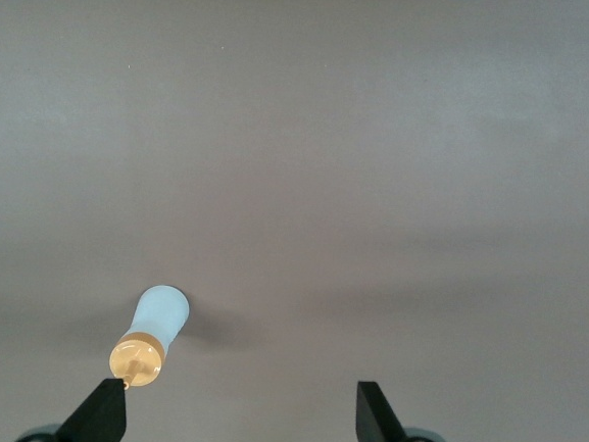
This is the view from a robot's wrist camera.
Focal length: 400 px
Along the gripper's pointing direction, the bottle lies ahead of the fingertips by 9.1 in.
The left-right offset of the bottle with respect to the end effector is 4.8 in left.
